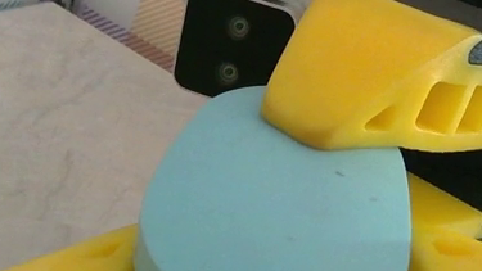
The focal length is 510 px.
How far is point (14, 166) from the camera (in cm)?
44.3
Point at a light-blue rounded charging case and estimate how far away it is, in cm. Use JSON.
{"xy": [271, 261], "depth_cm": 6.4}
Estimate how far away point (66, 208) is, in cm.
42.7
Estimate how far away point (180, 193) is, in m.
0.07
